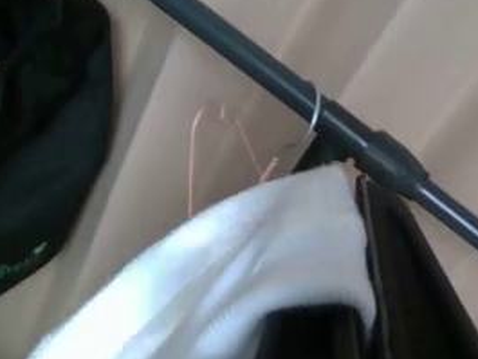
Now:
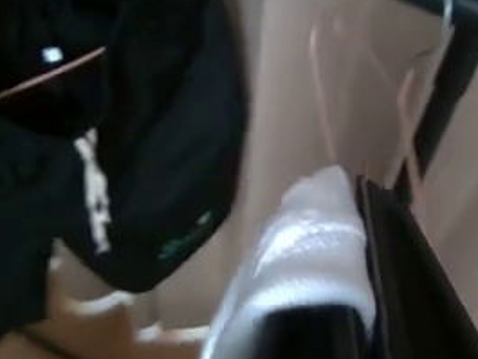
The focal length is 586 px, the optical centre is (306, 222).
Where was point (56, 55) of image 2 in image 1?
out of view
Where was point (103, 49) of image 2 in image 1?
out of view
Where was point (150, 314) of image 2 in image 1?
out of view
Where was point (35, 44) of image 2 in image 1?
out of view
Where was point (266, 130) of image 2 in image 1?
[127, 189]
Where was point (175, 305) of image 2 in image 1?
out of view
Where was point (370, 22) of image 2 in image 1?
[249, 117]
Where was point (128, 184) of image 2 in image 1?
out of view
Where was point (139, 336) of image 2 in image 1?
out of view
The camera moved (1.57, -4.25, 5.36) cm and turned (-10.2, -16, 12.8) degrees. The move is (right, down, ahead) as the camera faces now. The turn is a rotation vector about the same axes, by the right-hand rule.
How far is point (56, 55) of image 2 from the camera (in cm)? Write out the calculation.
Match in image 1: out of view, so can't triangulate
Depth by eye ≈ 55.2 cm
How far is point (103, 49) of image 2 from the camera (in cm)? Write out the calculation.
Match in image 1: out of view, so can't triangulate
Depth by eye ≈ 54.6 cm
